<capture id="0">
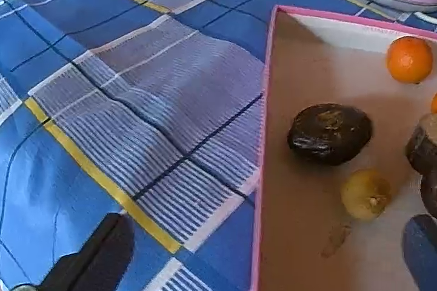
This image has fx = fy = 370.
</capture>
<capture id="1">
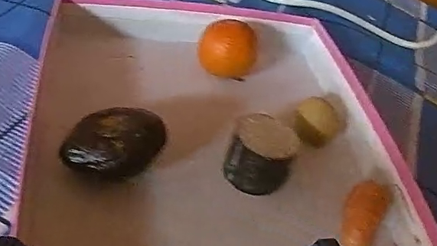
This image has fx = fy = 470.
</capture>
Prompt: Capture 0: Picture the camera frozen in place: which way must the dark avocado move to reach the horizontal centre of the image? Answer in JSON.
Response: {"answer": "left"}

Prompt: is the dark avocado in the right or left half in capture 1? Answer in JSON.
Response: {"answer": "left"}

